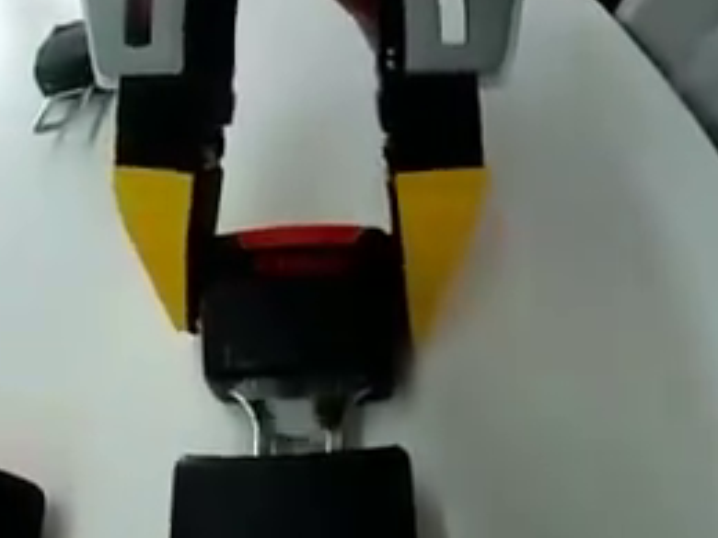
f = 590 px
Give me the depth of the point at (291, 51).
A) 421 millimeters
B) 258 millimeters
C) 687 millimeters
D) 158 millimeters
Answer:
B
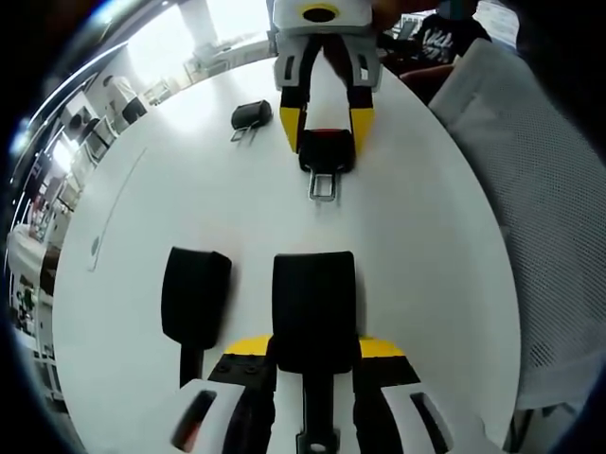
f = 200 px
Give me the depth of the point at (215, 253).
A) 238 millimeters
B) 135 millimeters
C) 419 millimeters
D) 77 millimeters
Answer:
B
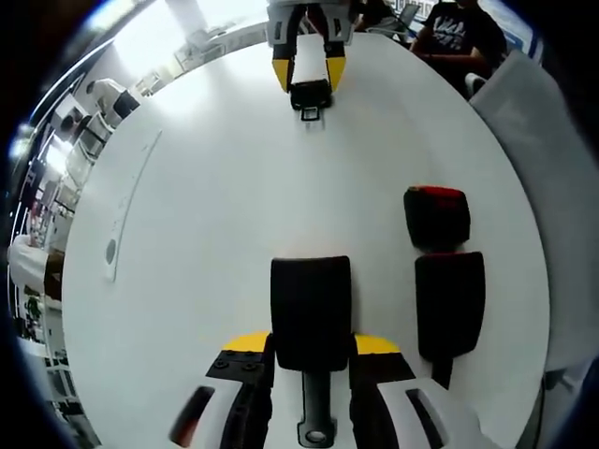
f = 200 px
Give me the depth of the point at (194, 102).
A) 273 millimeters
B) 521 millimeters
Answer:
A
